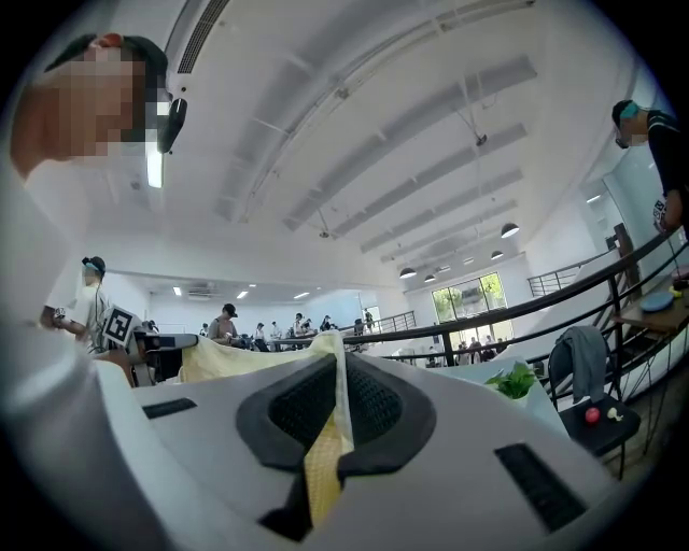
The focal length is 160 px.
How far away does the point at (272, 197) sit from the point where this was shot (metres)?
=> 2.858 metres
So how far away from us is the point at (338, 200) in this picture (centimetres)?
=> 349.0 centimetres
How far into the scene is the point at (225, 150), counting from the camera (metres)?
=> 1.623 metres
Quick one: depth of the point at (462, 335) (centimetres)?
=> 609.3 centimetres
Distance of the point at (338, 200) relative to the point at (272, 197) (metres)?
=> 1.418 metres
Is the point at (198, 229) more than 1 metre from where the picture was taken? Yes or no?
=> yes
